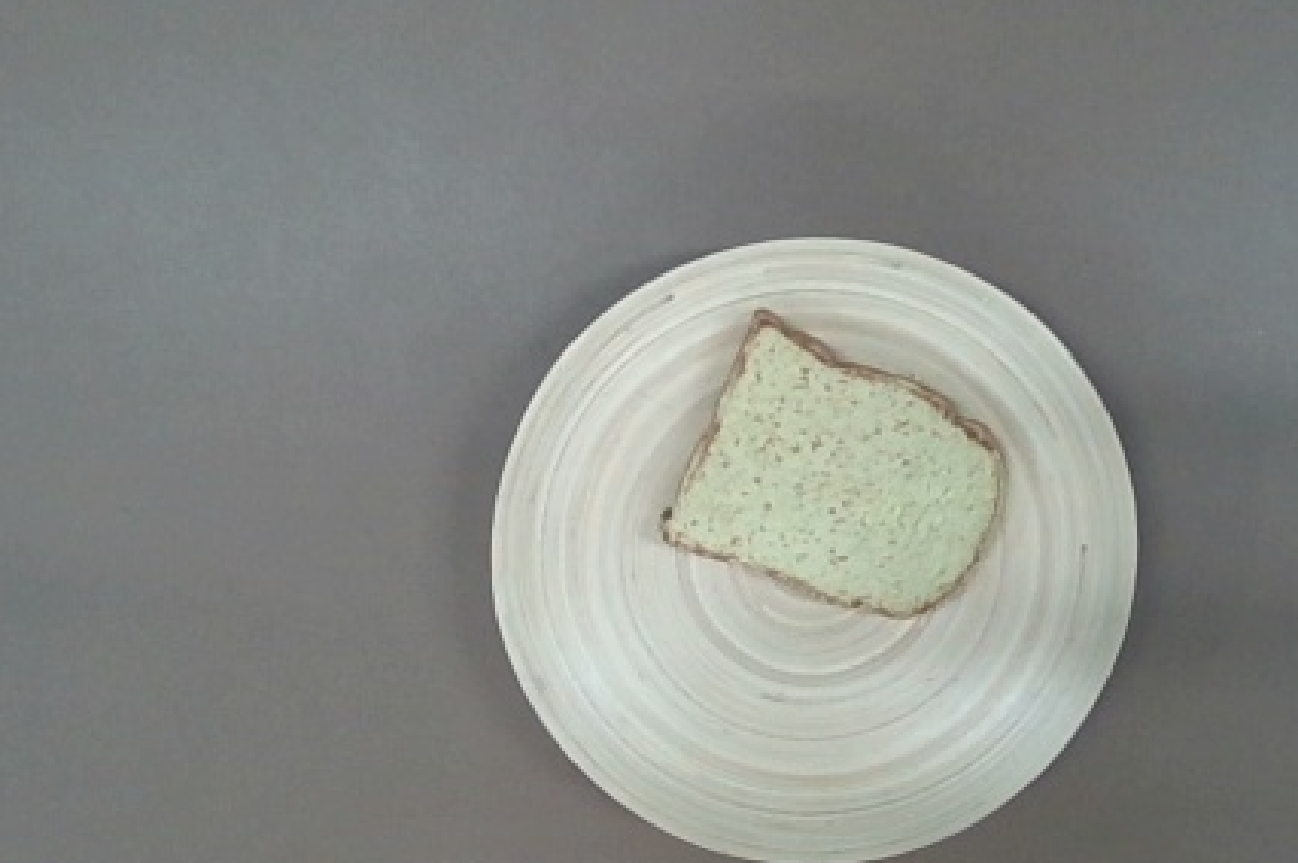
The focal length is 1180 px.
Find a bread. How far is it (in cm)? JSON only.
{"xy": [837, 472], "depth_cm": 55.2}
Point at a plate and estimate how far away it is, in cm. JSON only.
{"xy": [755, 730], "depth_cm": 59.4}
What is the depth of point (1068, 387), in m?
0.54
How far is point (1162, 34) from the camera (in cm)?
54.3
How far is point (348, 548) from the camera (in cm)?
59.8
